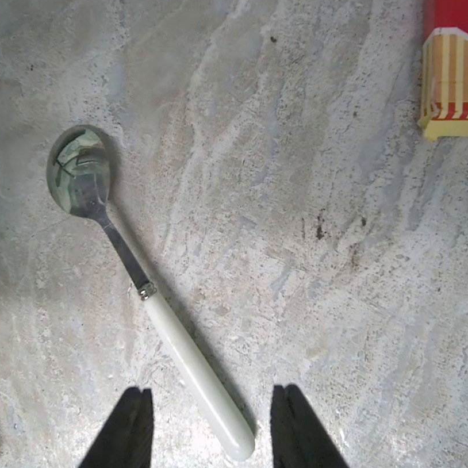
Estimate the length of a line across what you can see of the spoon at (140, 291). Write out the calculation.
Actual size ≈ 15.2 cm
Opposite edges: (61, 136), (204, 417)
Size in the image = √((204 − 61)² + (417 − 136)²) = 315 px
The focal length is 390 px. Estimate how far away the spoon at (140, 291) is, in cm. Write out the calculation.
Distance = focal length × actual size / size in the image = 390 × 15.2 / 315 = 18.8 cm
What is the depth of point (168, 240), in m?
0.197
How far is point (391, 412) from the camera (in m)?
0.170
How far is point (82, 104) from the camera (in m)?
0.211
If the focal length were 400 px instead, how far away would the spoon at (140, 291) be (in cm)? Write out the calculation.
Distance = focal length × actual size / size in the image = 400 × 15.2 / 315 = 19.3 cm
